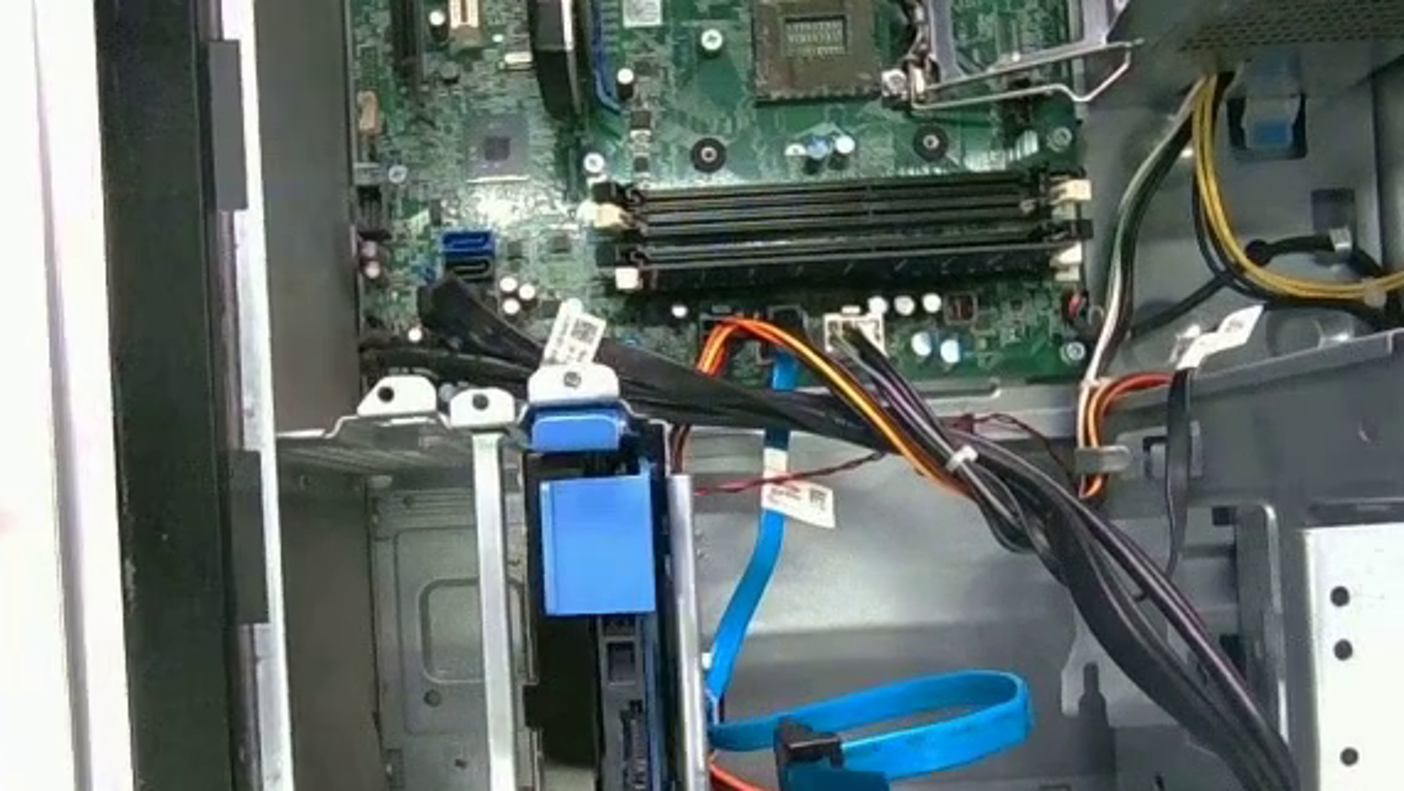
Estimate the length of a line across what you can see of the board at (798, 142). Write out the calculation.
Actual size ≈ 24.5 cm
Edge pixels: (358, 142), (1080, 142)
Size in the image = 1080 - 358 = 722 px
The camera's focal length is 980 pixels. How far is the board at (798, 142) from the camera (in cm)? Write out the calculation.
Distance from the camera = focal length * actual size / size in the image = 980 * 24.5 / 722 = 33.3 cm
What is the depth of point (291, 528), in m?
0.250
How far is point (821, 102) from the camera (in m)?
0.331
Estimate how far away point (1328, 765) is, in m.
0.182
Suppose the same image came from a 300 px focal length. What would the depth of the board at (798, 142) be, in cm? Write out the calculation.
Distance from the camera = focal length * actual size / size in the image = 300 * 24.5 / 722 = 10.2 cm
